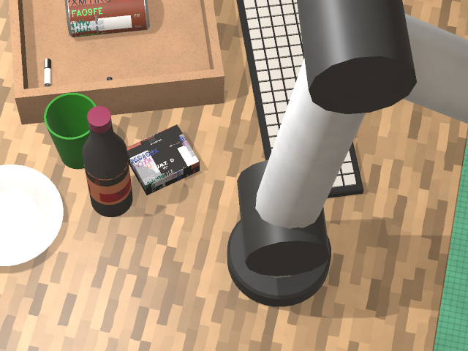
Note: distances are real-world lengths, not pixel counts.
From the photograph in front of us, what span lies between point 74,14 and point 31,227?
33.0 centimetres

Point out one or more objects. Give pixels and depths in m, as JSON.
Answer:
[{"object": "can", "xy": [106, 17], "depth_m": 1.923}, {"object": "battery", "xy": [47, 72], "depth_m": 1.928}]

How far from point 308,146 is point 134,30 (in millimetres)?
588

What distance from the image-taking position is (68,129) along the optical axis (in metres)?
1.863

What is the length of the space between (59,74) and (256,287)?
463mm

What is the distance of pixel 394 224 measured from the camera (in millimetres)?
1833

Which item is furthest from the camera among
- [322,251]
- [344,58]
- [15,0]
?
[15,0]

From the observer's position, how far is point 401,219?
6.027 ft

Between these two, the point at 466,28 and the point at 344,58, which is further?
the point at 466,28

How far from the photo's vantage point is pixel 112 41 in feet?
6.459

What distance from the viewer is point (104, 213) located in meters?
1.825

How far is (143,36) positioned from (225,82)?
149 mm

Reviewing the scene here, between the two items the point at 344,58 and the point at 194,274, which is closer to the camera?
the point at 344,58

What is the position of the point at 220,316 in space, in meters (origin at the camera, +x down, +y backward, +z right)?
(0.192, -1.764, -0.018)

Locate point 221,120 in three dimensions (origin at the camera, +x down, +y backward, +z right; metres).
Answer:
(-0.082, -1.909, -0.018)

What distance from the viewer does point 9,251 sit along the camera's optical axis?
1.797 metres

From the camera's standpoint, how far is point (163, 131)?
186.5cm

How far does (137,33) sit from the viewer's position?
197.6cm
